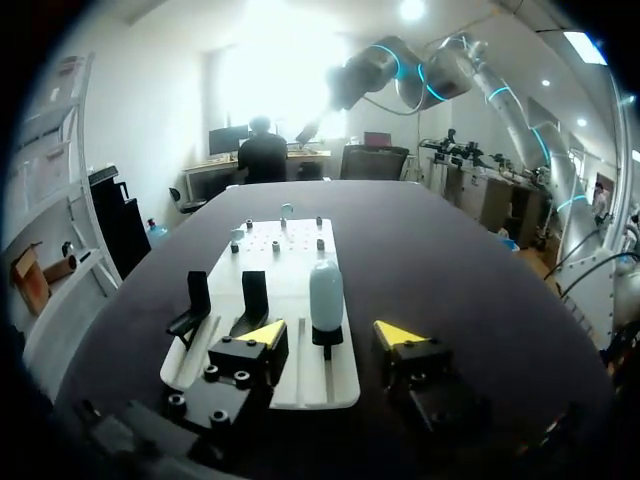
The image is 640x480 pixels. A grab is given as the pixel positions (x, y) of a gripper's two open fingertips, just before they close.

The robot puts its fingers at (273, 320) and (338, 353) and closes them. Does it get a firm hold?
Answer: No

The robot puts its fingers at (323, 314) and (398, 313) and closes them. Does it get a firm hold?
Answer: No

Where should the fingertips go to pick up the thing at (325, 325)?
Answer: [[295, 307], [357, 308]]

